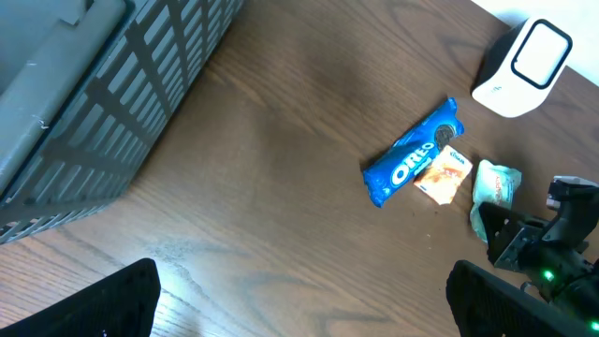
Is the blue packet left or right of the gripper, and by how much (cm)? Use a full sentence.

The horizontal offset in the image from the tool tip to the blue packet is 15.7 centimeters to the right.

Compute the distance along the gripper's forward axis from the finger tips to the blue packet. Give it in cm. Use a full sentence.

The along-axis distance from the fingertips to the blue packet works out to 31.4 centimeters.

